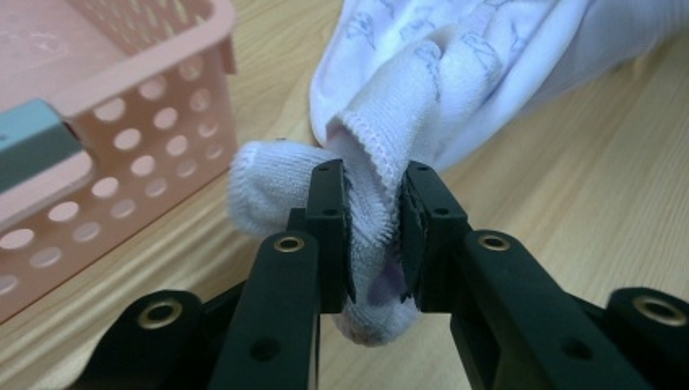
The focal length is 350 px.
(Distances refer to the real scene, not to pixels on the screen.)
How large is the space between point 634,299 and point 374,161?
6.5cm

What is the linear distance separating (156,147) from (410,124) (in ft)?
0.31

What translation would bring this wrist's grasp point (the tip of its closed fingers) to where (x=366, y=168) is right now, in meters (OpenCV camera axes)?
(-0.004, -0.015, -0.006)

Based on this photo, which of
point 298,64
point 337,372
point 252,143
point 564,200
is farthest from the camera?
point 298,64

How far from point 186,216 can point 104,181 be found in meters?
0.04

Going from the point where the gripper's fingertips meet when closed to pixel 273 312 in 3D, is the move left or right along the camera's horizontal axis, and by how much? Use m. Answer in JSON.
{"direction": "left", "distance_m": 0.022}

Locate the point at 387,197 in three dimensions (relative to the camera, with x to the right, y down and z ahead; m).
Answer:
(0.013, 0.001, 0.100)

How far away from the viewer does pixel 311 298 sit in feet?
0.20

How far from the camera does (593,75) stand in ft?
0.84

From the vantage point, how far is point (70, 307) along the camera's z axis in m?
0.14

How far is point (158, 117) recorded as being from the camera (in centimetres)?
12.4

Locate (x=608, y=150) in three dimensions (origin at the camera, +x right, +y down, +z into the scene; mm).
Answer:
(166, -27, 218)

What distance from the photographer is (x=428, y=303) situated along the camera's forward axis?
0.283ft

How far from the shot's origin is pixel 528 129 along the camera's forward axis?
0.726 ft

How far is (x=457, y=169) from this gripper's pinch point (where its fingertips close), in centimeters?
10.3

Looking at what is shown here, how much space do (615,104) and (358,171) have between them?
0.24 m

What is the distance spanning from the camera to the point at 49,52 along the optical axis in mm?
211

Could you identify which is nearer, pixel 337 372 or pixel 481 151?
pixel 337 372

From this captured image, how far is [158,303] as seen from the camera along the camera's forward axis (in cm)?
6.3

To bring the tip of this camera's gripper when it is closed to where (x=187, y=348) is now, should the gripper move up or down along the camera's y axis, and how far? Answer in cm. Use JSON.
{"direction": "down", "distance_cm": 1.8}

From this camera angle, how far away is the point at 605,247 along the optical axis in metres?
0.18

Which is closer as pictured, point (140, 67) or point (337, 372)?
point (140, 67)

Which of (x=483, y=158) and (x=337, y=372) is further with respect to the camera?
(x=483, y=158)

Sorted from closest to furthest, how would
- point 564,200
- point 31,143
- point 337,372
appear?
point 31,143
point 337,372
point 564,200

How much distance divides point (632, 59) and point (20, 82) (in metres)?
0.42

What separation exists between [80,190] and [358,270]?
0.328 feet

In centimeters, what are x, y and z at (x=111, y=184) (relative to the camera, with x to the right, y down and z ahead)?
(-8.5, -0.4, 12.9)
